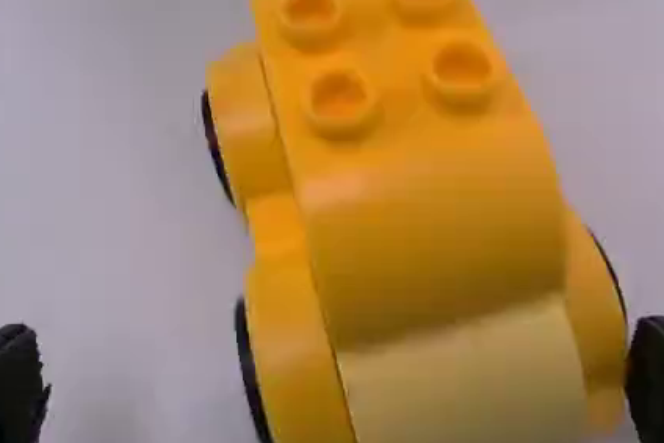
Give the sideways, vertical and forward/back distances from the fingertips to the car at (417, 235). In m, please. It's 0.010 m to the right, 0.026 m up and 0.005 m back.
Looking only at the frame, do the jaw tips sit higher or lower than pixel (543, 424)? In the frame, the jaw tips appear higher than pixel (543, 424).
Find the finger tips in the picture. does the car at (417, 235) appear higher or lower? The car at (417, 235) is higher in the picture.
